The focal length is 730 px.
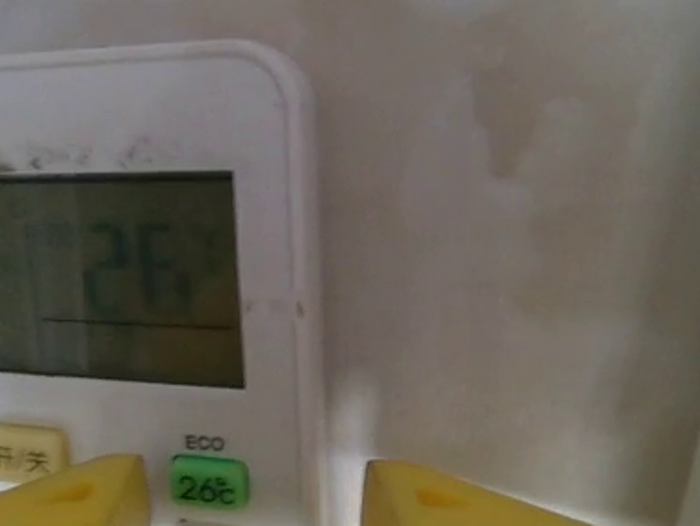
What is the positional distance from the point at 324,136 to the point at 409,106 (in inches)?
0.46

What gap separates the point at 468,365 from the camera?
101 millimetres

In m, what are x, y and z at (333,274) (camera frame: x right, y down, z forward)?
(-0.002, 0.001, 0.100)

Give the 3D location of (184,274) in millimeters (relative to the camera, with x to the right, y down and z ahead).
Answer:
(-20, 1, 85)

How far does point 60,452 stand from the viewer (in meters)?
0.092

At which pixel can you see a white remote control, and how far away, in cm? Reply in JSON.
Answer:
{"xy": [114, 315], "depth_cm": 8.8}

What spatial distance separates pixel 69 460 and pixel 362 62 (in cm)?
6.5

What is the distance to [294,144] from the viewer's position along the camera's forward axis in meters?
0.079

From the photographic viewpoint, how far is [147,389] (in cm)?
9.0

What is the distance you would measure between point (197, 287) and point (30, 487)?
2.9 cm

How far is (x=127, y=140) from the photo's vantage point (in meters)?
0.081

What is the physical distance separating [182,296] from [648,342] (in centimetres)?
5.8

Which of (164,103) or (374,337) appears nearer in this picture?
(164,103)

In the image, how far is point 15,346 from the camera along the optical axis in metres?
0.090

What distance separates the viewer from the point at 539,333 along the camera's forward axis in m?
0.098

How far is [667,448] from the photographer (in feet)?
0.327
